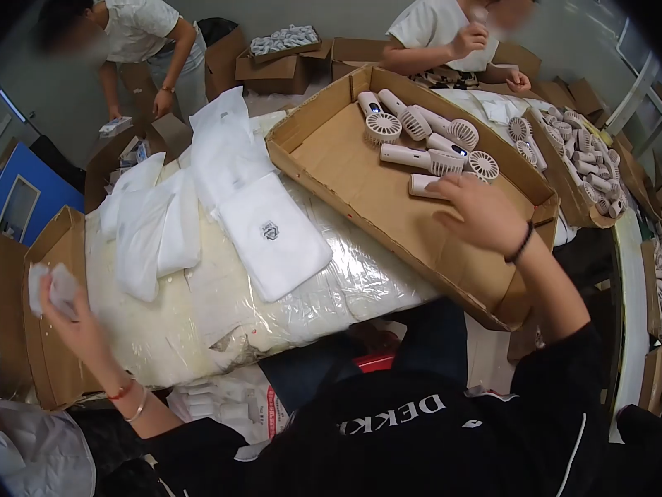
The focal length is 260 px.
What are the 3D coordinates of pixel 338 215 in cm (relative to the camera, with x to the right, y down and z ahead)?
(1.1, -5.0, 38.9)

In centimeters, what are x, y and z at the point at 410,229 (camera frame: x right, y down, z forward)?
(12.2, -3.0, 37.5)

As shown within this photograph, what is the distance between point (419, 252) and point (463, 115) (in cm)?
28.5

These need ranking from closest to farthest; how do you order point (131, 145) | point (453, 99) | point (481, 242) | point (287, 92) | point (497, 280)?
1. point (481, 242)
2. point (497, 280)
3. point (453, 99)
4. point (131, 145)
5. point (287, 92)

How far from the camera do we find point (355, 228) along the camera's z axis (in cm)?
38.2

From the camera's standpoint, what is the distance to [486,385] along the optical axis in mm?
915

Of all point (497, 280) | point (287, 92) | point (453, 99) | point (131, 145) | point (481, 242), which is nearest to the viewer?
point (481, 242)

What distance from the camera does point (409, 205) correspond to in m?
0.389

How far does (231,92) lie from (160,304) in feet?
1.428

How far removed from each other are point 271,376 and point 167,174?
51.2cm

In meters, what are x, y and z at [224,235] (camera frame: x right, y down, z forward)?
(-0.169, -0.022, 0.378)

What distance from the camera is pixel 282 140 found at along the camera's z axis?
385 millimetres

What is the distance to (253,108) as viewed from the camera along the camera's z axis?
1655 millimetres

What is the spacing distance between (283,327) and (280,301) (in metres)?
0.038

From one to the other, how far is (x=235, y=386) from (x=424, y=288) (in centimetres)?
91.1

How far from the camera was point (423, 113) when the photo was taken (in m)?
0.410

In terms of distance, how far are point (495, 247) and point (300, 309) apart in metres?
0.265

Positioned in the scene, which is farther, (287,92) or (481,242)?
(287,92)

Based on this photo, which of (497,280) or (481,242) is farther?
(497,280)

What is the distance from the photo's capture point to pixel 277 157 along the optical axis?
0.370 m

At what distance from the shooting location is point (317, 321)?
344 millimetres

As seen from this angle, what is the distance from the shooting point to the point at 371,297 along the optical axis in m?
0.349

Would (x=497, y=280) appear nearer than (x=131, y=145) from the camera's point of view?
Yes
